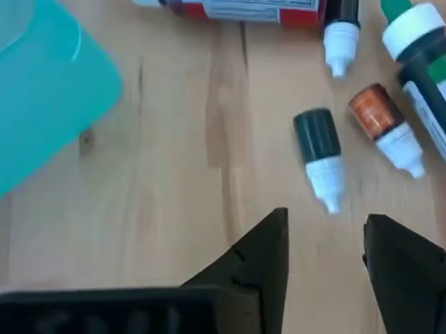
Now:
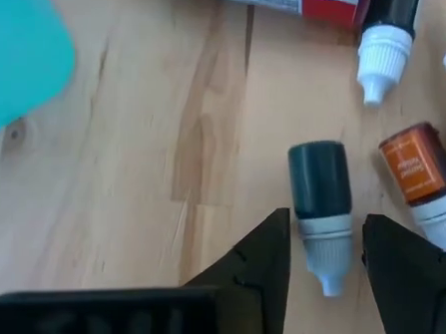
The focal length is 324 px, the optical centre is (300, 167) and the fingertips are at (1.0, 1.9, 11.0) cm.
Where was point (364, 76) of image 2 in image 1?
[330, 59]
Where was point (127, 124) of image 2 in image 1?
[167, 119]
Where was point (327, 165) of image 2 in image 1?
[321, 124]
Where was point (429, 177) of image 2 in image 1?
[384, 117]
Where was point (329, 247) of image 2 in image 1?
[329, 177]
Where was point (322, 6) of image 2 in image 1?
[294, 16]
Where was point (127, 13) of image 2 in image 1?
[151, 38]
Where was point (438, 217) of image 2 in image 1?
[393, 142]
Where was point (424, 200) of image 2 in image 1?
[383, 134]
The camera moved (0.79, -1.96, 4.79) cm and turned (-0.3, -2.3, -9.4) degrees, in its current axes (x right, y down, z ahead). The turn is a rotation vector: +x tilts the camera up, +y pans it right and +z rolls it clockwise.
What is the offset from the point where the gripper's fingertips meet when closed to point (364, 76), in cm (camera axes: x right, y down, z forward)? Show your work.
Match in image 1: (330, 59)
Lens distortion: small
Corrected for the turn = (330, 59) rotated by (0.3, 2.3, 9.4) degrees = (361, 64)
Disparity in y = 64 - 76 = -12 px
Pixels from centre = 64 - 167 = -103 px
Depth = (focal length * move down - pixels from centre * move ahead) / disparity = (324 * (-1.96) - (-103) * 4.79) / (-12) = (-635.04 - (-493.37)) / (-12) = -141.67 / (-12) = 11.8 cm
Right of the camera = (x - centre x) * depth / focal length = (364 - 300) * 11.8 / 324 = 2.3 cm
Down from the camera = (y - centre y) * depth / focal length = (76 - 167) * 11.8 / 324 = -3.3 cm
From the fingertips = (right, down, depth) - fingertips = (2.3, -3.3, 11.8) - (1.0, 1.9, 11.0) = (1.3, -5.2, 0.8) cm
Would the fingertips close on that exact spot? no
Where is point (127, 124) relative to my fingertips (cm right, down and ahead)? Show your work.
Match in image 1: (167, 119)
Lens distortion: small
Corrected for the turn = (167, 119) rotated by (0.3, 2.3, 9.4) degrees = (191, 98)
Disparity in x = 191 - 127 = 64 px
Pixels from centre = 191 - 300 = -109 px
Depth = (focal length * move right - pixels from centre * move ahead) / disparity = (324 * 0.79 - (-109) * 4.79) / 64 = (255.96 - (-522.11)) / 64 = 778.07 / 64 = 12.2 cm
Right of the camera = (x - centre x) * depth / focal length = (127 - 300) * 12.2 / 324 = -6.5 cm
Down from the camera = (y - centre y) * depth / focal length = (124 - 167) * 12.2 / 324 = -1.6 cm
From the fingertips = (right, down, depth) - fingertips = (-6.5, -1.6, 12.2) - (1.0, 1.9, 11.0) = (-7.5, -3.5, 1.2) cm
Would the fingertips close on that exact spot? no
